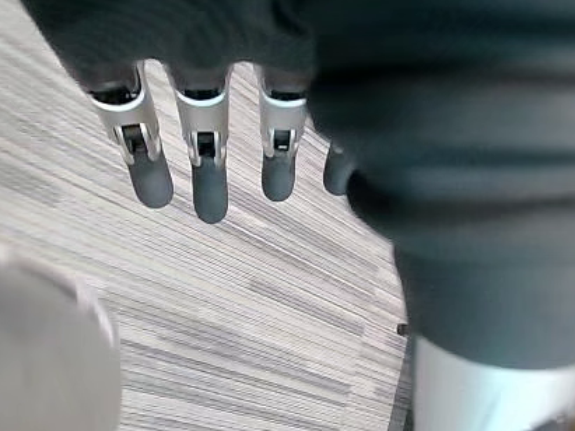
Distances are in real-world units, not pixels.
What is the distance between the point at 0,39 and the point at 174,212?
289 millimetres

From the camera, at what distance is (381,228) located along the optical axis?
0.206 ft

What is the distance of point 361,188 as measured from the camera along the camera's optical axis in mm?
64

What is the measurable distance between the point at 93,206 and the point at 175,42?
513 millimetres

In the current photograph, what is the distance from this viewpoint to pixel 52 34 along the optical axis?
82 millimetres

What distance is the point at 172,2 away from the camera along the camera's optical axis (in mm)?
70

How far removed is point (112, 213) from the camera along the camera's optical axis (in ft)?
1.81

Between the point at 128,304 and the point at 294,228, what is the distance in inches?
13.08

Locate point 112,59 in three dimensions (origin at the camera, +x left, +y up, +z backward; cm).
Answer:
(3.6, 3.2, -8.8)

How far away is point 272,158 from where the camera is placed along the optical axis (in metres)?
0.17

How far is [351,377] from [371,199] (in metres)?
0.84

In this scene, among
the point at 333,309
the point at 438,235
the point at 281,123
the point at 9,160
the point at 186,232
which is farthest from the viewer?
the point at 333,309

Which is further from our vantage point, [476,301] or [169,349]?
[169,349]

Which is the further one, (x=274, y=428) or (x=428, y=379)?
(x=274, y=428)

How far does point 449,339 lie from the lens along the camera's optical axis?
0.06 metres

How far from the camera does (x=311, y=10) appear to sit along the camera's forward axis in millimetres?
56

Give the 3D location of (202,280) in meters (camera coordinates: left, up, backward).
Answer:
(0.133, -0.101, -0.643)

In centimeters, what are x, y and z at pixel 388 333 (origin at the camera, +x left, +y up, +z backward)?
(-21.6, -25.5, -90.7)

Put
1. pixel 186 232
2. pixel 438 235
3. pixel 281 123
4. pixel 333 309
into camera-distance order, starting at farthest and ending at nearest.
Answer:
pixel 333 309 > pixel 186 232 > pixel 281 123 > pixel 438 235

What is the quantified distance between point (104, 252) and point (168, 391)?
0.747 ft

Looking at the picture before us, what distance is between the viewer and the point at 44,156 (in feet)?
1.65

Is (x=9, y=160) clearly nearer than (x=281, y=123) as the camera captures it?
No

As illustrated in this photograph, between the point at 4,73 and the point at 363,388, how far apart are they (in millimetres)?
796
